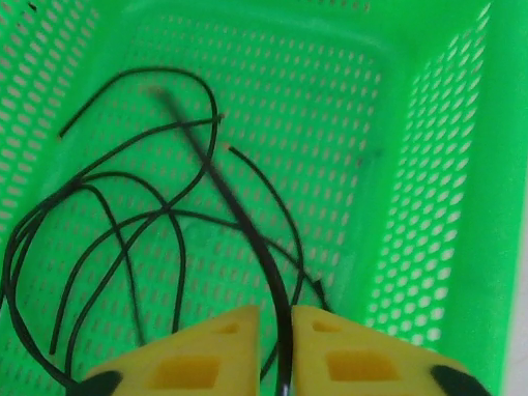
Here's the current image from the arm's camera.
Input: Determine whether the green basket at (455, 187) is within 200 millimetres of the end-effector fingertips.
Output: yes
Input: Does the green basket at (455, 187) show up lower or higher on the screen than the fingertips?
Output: higher
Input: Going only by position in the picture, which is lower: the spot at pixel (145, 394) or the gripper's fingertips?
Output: the spot at pixel (145, 394)
